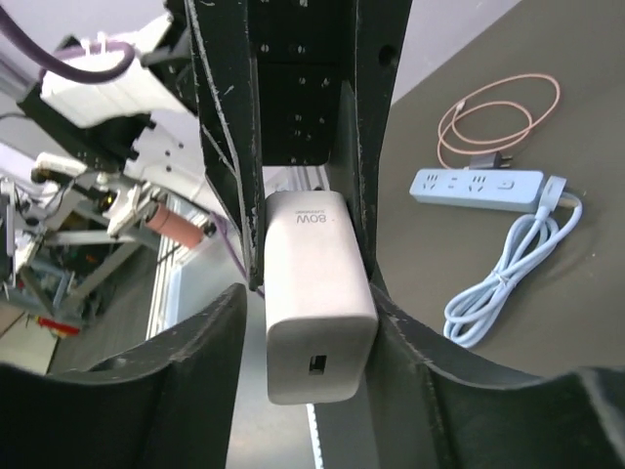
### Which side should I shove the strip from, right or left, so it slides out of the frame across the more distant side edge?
right

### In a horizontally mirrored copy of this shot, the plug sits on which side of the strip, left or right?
right

